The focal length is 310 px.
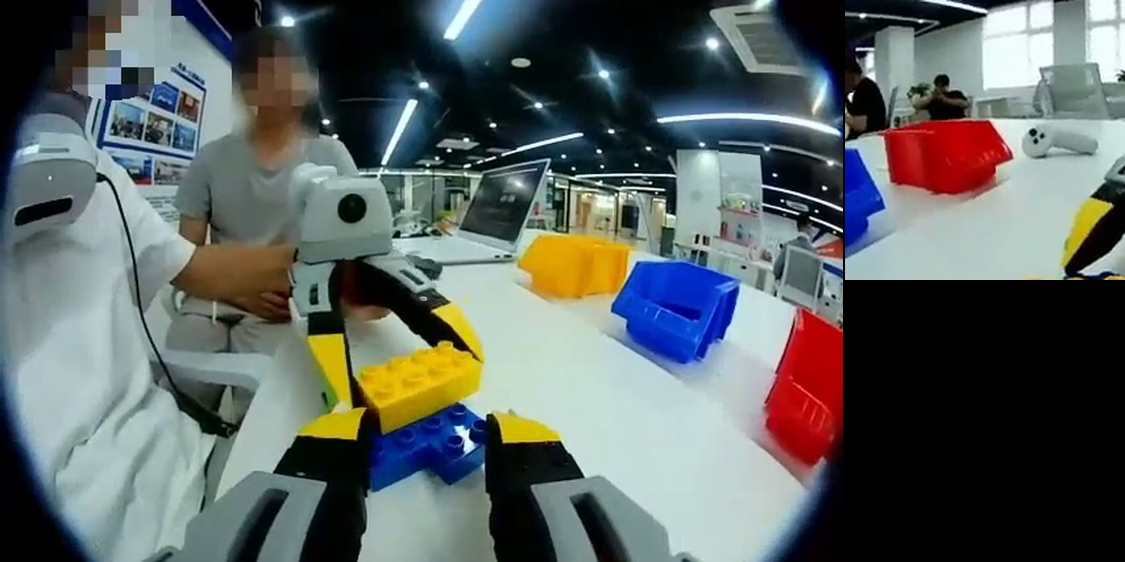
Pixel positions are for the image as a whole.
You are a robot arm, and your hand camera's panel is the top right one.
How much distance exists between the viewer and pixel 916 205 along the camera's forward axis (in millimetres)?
349

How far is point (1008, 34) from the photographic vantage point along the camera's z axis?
5612 millimetres

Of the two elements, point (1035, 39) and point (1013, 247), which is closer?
point (1013, 247)

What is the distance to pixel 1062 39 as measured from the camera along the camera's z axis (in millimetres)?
5011

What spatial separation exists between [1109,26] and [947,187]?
4.974 m

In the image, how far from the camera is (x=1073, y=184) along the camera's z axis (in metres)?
0.362

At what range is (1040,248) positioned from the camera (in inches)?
8.77

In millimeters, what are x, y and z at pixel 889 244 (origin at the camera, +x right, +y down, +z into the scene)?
(-91, 88, 256)

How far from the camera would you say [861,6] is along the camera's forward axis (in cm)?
469.7

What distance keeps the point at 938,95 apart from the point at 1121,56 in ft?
9.595

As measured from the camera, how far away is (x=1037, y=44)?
5.302 metres

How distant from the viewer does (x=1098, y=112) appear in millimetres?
1613

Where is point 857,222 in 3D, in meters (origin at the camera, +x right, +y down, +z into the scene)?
(-0.126, 0.072, 0.266)

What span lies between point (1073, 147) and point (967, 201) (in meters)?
0.250

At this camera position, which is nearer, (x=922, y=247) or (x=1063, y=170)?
(x=922, y=247)

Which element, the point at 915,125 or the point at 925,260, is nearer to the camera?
the point at 925,260

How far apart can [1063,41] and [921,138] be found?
16.764 feet
